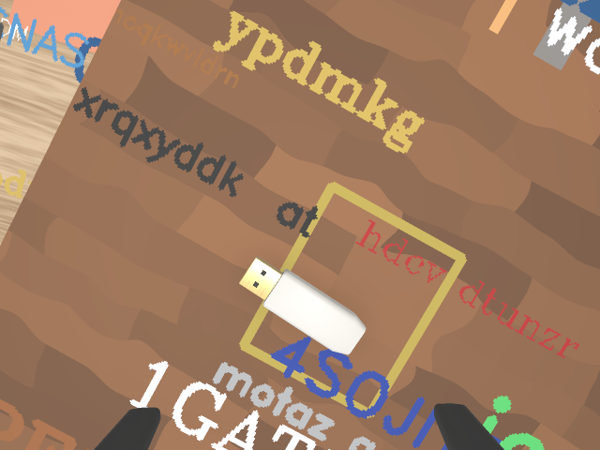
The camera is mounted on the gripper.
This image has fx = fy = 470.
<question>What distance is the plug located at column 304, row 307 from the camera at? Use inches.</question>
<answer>6.9 in</answer>
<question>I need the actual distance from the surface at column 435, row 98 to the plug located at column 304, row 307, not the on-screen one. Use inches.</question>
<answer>3.6 in</answer>
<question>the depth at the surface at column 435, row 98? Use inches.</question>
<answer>7.0 in</answer>
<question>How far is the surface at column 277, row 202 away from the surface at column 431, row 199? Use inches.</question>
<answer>2.3 in</answer>
